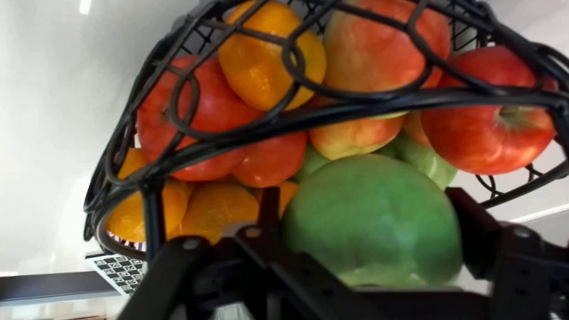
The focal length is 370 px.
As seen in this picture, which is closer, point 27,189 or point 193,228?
point 193,228

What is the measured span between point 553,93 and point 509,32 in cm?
3.7

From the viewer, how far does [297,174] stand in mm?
267

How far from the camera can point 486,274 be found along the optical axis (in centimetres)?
12.5

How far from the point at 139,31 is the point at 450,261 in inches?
7.95

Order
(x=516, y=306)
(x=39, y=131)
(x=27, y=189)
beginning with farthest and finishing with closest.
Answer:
1. (x=27, y=189)
2. (x=39, y=131)
3. (x=516, y=306)

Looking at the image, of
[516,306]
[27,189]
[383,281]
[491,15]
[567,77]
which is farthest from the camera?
[27,189]

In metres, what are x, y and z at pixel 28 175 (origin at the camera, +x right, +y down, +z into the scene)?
(-0.249, 0.016, 0.366)

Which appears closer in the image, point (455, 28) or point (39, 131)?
point (455, 28)

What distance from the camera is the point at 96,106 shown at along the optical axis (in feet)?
0.92

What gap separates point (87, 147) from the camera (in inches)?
13.09

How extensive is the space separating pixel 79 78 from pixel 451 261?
245mm

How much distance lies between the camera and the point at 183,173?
0.20m

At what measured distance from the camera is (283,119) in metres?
0.12

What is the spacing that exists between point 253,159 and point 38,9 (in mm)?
136

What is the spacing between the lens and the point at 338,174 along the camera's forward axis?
0.472 ft

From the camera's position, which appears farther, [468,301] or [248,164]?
[248,164]

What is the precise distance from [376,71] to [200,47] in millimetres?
107

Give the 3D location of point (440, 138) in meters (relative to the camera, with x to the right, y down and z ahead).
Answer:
(0.083, -0.011, 0.197)

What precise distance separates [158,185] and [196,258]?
0.04 meters

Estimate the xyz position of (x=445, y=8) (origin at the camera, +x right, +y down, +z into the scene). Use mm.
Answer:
(73, -69, 169)

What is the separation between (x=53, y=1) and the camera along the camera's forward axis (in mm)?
194

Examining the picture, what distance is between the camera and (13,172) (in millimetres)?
355
